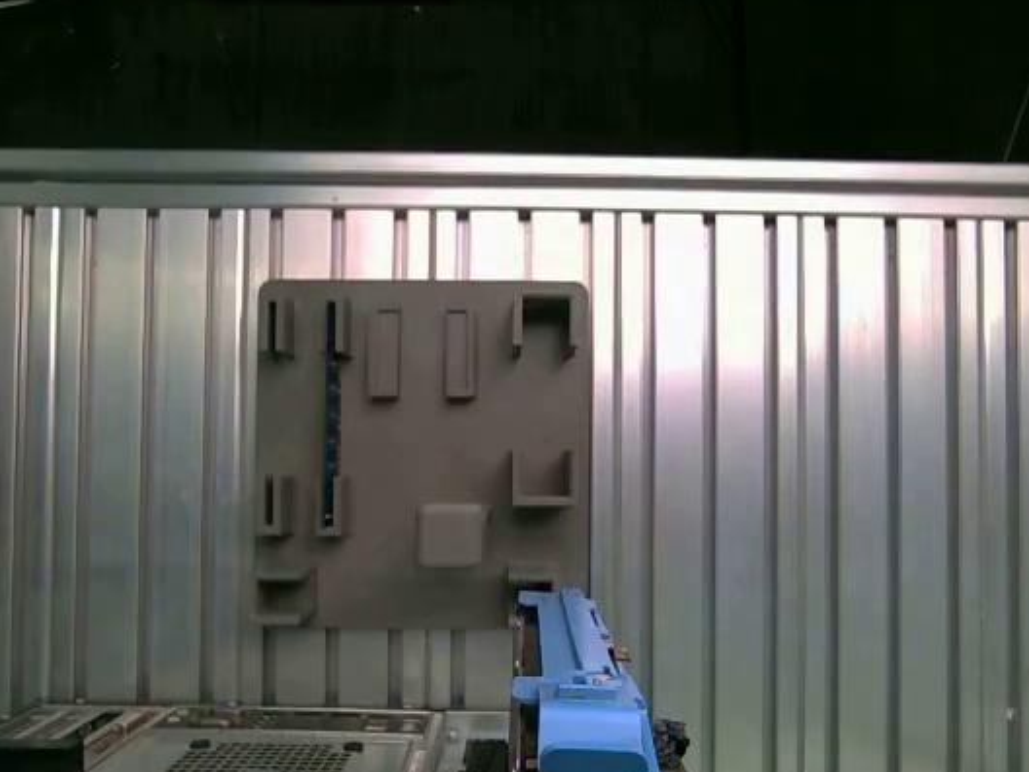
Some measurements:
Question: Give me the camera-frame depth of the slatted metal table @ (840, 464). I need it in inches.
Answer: ~19.4 in

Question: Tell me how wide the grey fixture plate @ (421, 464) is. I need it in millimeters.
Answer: ~207 mm

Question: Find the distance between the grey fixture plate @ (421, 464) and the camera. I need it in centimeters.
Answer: ~47.7 cm

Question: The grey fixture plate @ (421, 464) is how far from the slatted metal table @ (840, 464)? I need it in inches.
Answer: ~10.5 in

